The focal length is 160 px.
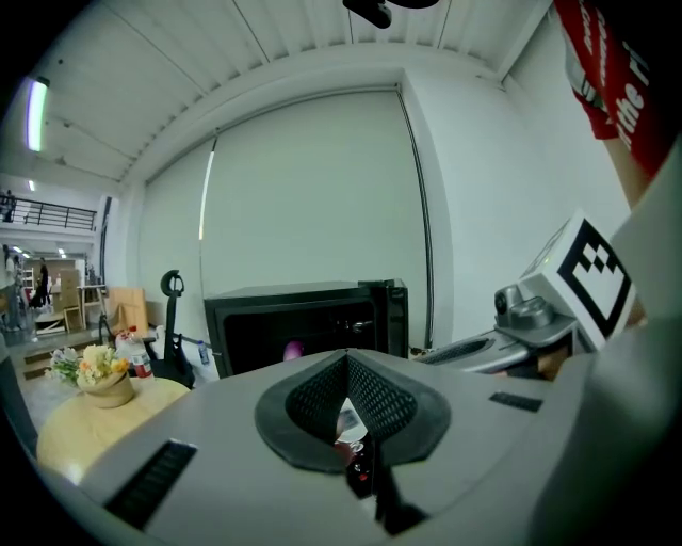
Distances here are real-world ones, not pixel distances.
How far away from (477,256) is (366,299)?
69.5 cm

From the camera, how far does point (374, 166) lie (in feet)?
3.084

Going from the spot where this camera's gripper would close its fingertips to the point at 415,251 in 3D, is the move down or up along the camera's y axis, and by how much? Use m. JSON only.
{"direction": "up", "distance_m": 0.177}

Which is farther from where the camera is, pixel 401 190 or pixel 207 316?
pixel 401 190

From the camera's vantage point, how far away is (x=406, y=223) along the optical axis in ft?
3.049

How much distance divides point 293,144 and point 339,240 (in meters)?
0.849

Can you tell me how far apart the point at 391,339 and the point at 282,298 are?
0.246m

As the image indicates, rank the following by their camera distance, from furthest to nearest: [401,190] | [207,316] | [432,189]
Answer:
[401,190], [432,189], [207,316]

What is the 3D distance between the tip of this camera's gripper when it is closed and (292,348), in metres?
0.298

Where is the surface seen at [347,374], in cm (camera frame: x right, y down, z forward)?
(0.4, 6.9, 9.7)

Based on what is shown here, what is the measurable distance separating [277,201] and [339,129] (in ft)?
2.311

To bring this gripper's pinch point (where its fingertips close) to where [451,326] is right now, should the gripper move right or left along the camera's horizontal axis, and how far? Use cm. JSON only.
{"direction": "right", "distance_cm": 54.0}

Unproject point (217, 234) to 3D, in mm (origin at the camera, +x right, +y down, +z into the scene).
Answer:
(-1020, -306, 1112)

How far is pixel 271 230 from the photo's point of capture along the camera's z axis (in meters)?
1.040

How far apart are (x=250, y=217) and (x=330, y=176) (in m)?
0.645

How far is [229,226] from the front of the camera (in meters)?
1.092

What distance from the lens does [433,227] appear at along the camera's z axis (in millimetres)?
875

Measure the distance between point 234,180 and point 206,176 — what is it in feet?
1.493

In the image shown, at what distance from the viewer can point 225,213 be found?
1.098m

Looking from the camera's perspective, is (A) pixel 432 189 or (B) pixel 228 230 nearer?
(A) pixel 432 189

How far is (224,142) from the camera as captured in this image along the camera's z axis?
111.1 cm

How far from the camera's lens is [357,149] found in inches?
37.37

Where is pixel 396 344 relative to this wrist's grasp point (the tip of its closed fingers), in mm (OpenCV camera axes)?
(113, 110, 219)

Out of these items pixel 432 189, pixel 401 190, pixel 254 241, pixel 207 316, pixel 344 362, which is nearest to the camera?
pixel 344 362

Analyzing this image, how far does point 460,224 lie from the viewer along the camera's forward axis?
670mm

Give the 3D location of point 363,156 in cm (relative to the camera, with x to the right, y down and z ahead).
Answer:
(14.4, -77.6, 94.6)

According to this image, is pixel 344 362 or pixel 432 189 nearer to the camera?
pixel 344 362
